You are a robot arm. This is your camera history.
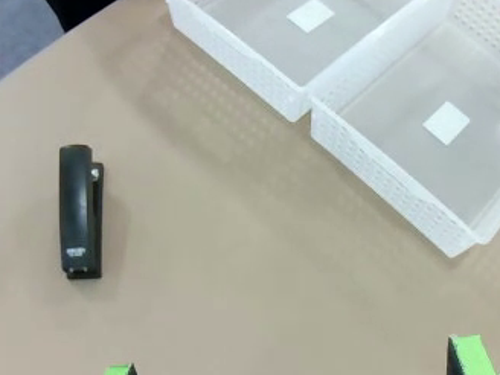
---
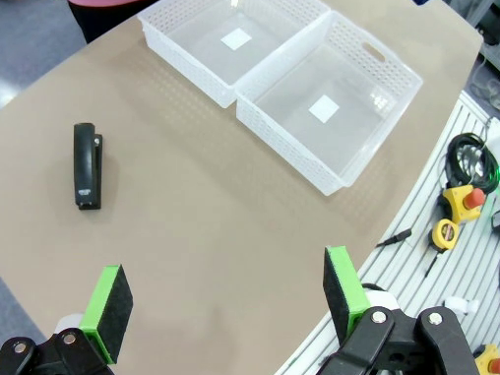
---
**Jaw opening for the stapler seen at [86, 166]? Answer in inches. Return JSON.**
{"answer_in": 1.6}

